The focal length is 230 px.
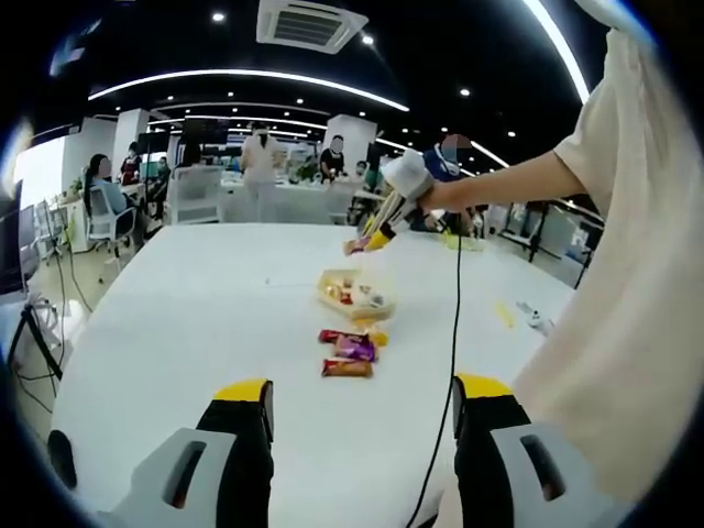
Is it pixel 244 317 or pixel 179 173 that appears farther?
pixel 179 173

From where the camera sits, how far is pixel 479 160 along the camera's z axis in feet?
16.28

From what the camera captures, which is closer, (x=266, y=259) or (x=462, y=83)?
(x=266, y=259)

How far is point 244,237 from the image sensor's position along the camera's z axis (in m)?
0.85

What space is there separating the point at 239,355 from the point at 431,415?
0.33 meters

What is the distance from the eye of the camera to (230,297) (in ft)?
1.59

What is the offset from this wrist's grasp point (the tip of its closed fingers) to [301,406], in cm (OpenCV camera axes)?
(-7.8, 14.3, 16.3)

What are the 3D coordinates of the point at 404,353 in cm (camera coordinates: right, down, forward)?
(9.0, 16.2, 43.3)

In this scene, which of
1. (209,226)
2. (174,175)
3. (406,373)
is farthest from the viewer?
(174,175)

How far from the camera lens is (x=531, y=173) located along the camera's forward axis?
0.859 ft

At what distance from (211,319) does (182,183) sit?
1.78m

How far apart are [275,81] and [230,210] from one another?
10.905ft

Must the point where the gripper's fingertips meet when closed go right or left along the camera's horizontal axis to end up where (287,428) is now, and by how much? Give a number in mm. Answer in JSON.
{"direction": "left", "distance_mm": 91}

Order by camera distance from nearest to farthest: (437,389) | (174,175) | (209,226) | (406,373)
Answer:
1. (437,389)
2. (406,373)
3. (209,226)
4. (174,175)

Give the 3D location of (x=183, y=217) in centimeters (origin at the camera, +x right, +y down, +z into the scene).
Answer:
(-152.1, -46.9, 157.3)

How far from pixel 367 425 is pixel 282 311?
0.989 feet

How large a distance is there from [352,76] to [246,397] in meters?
4.57

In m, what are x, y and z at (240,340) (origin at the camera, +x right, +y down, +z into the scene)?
(-0.215, 0.126, 0.374)

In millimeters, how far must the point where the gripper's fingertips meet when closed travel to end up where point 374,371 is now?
284

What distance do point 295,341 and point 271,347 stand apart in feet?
0.16

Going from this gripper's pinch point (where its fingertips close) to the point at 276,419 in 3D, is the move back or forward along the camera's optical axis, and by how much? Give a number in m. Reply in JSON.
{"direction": "forward", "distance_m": 0.131}

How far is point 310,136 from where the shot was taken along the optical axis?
528.0cm

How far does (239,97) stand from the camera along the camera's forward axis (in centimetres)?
375.7

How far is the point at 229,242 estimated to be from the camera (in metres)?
0.78

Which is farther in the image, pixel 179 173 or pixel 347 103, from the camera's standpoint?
pixel 347 103

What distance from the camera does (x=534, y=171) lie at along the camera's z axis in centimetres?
25.8

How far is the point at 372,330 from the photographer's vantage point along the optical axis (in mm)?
458
